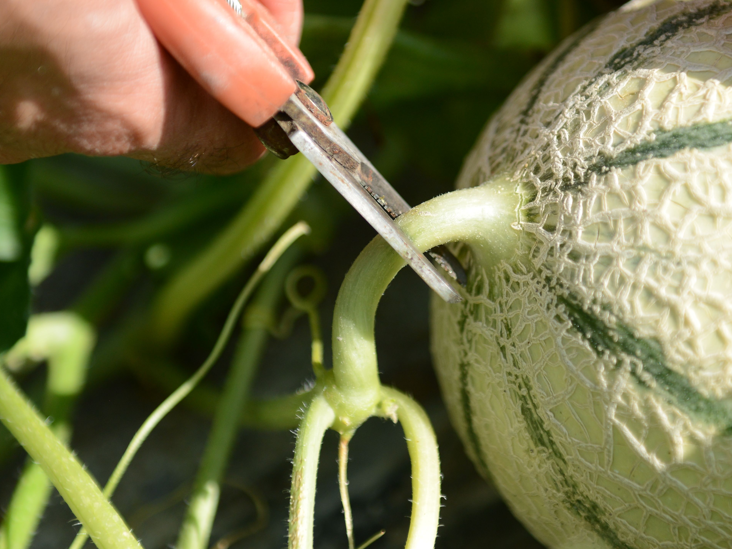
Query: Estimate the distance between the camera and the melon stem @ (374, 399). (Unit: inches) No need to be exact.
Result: 11 in
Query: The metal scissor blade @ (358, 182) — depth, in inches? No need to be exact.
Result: 11 in
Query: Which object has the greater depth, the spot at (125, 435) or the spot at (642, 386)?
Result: the spot at (125, 435)
